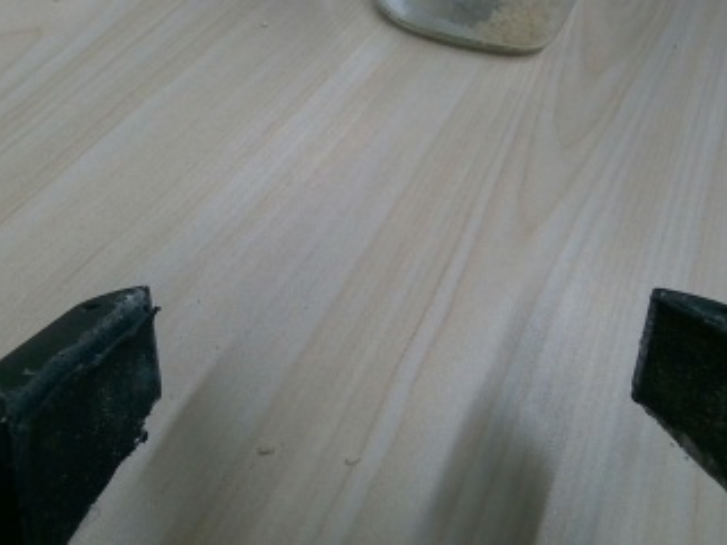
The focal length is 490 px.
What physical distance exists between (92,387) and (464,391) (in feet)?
0.265

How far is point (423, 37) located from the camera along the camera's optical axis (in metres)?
0.181

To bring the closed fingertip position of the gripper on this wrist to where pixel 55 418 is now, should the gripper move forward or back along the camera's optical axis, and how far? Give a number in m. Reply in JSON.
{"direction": "back", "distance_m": 0.054}

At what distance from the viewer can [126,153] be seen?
5.46 inches

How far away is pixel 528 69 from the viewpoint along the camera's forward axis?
0.593 feet

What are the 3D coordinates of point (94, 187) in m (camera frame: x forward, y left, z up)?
(0.132, 0.073, 0.023)

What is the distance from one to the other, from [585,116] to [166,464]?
0.166 m

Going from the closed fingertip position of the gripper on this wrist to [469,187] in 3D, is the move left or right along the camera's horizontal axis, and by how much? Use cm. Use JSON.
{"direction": "right", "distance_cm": 2.5}

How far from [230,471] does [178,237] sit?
6.0cm

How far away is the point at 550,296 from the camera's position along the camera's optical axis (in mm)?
134

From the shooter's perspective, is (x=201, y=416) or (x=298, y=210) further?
(x=298, y=210)

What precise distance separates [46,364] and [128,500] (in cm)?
5.0

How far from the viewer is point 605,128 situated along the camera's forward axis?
17.1 cm

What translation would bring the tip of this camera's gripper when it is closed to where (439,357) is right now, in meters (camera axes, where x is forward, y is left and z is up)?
(0.007, -0.012, -0.013)

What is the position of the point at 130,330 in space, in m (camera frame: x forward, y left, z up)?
(0.077, 0.037, -0.009)

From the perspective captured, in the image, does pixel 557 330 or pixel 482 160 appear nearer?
pixel 557 330

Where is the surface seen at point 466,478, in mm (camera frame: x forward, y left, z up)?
(108, -23, -45)

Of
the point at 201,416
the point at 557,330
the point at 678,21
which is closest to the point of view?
the point at 201,416

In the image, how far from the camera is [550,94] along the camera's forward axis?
0.175 metres

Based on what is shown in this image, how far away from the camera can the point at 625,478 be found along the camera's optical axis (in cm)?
11.3

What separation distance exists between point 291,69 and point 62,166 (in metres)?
0.077

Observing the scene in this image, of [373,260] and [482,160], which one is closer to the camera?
[373,260]

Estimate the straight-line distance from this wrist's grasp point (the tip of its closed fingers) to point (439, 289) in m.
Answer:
0.022

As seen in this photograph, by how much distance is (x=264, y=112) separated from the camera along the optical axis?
0.502 feet

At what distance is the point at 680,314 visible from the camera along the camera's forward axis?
74 mm

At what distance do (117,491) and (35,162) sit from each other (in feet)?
0.303

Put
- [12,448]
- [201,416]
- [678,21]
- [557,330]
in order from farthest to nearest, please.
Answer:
[678,21]
[557,330]
[201,416]
[12,448]
